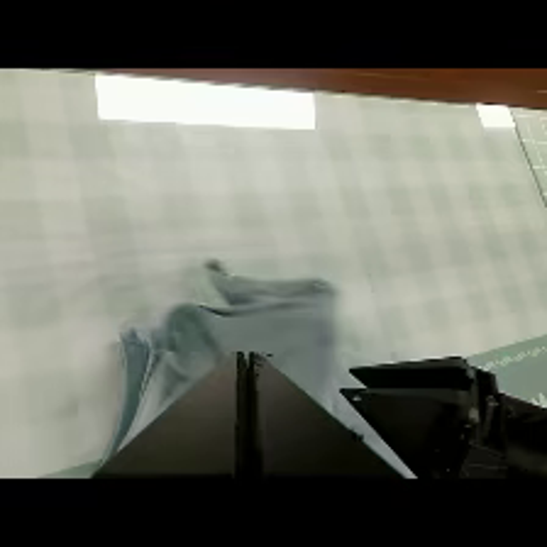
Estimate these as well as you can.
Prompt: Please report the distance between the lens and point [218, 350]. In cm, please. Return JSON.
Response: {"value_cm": 54.8}

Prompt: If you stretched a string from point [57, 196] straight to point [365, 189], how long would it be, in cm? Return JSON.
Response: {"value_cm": 37.0}

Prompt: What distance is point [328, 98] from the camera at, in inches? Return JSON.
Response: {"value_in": 29.1}

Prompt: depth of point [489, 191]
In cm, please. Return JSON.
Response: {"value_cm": 84.3}

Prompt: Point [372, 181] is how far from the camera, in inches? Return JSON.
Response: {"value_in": 28.7}

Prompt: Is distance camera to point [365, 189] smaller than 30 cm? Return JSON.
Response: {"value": false}

